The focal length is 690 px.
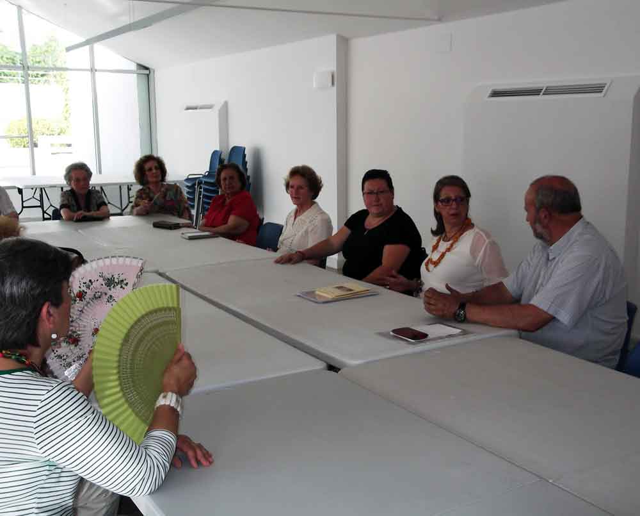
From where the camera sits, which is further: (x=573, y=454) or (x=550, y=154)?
(x=550, y=154)

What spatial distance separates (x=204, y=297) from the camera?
321 centimetres

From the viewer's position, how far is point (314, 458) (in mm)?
1567

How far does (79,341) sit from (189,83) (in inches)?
364

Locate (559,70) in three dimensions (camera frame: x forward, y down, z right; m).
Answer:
(5.10, -1.40, 1.78)

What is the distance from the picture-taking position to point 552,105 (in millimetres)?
5035

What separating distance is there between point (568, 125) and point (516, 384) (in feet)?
11.2

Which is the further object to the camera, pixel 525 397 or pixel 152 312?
pixel 525 397

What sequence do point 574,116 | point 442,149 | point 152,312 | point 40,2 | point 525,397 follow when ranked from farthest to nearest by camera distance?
point 40,2
point 442,149
point 574,116
point 525,397
point 152,312

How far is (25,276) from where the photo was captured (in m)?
1.30

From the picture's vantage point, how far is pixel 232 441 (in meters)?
1.67

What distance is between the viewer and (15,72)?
11.1 meters

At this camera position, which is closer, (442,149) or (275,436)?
(275,436)

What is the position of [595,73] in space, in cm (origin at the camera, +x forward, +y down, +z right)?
(483, -130, 194)

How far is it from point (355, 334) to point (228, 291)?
0.94m

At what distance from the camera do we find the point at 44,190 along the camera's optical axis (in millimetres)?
10438

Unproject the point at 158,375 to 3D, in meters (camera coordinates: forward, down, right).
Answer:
(1.53, 0.26, -0.36)

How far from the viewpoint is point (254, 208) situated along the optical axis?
217 inches

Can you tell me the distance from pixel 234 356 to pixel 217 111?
7695mm

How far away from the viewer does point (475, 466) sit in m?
1.52

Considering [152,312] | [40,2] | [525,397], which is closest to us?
[152,312]

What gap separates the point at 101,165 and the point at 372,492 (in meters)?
11.7

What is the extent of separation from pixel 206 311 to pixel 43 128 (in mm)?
9911
